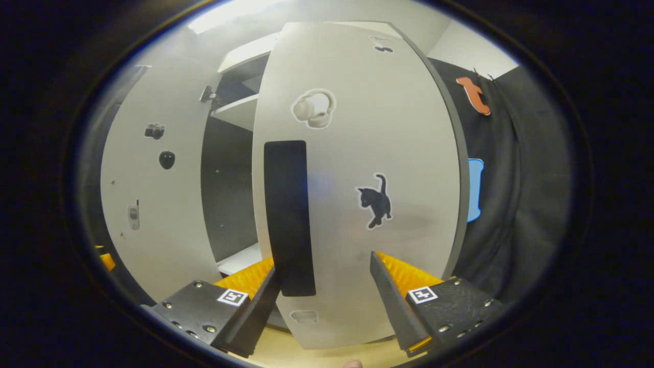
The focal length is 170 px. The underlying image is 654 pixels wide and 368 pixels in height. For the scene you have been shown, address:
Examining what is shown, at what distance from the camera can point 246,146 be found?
47.7cm

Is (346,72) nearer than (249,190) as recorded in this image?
Yes

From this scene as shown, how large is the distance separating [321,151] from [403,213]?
10.9cm

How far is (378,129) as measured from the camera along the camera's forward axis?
0.491 ft

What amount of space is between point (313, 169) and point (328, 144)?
0.100 ft

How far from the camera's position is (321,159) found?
0.15 metres

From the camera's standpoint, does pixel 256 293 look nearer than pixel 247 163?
Yes

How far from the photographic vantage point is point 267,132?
5.63 inches

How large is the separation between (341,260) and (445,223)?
132 mm

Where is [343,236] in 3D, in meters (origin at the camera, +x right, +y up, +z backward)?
(0.015, -0.053, -0.150)

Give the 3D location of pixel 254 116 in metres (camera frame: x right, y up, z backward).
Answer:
(-0.205, 0.227, -0.386)

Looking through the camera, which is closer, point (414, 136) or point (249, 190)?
point (414, 136)

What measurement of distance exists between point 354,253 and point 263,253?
9.0 centimetres

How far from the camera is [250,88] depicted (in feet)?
1.41

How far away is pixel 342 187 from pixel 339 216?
30mm

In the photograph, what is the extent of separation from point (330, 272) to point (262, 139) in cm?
16.6

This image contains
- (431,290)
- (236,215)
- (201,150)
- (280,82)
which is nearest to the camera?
(431,290)

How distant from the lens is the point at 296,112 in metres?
0.15

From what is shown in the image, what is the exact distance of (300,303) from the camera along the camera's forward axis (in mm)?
146

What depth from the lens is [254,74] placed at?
1.148 feet

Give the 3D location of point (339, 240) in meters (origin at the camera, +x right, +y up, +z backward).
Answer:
(0.012, -0.058, -0.150)

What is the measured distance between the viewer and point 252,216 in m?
0.50

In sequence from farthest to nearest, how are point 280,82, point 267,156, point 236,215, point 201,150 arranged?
point 236,215, point 201,150, point 280,82, point 267,156
